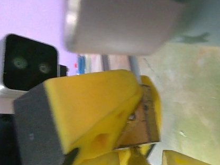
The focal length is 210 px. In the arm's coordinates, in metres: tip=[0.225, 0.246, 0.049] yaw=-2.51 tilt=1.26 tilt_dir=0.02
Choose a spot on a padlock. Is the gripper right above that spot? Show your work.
Padlock: pixel (141, 123)
Spot straight below the gripper: (140, 161)
Offset right in the picture ≈ 0.006 m
Offset up in the picture ≈ 0.017 m
Picture right, in the arm's axes = (cos(yaw), sin(yaw)) = (cos(-2.51), sin(-2.51)) = (-0.807, -0.590)
Picture up, in the arm's axes = (-sin(yaw), cos(yaw)) = (0.590, -0.807)
Move = offset right · picture right + offset up · picture up = 0.006 · (-0.807, -0.590) + 0.017 · (0.590, -0.807) = (0.005, -0.017) m
New position = tip + move = (0.225, 0.246) + (0.005, -0.017) = (0.230, 0.229) m
Length of the move = √(0.005² + (-0.017)²) = 0.018 m
Lined up (within 0.02 m)? 0.018 < 0.02, so yes
